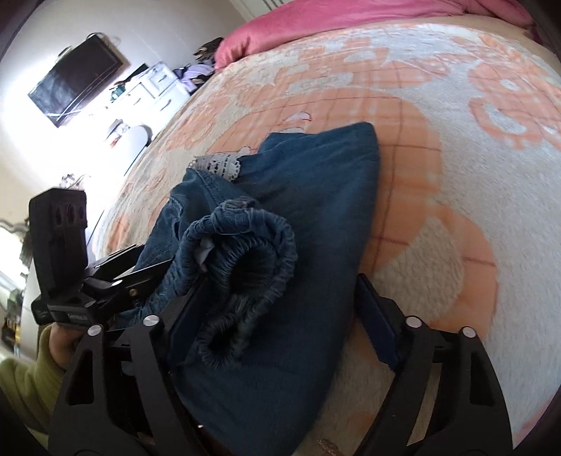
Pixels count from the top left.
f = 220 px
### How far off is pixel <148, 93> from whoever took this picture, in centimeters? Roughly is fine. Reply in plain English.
Roughly 116 centimeters.

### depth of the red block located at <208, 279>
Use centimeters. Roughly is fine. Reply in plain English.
I don't see any red block in this image.

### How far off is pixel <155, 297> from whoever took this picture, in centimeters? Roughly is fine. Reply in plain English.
Estimated at 11 centimeters.

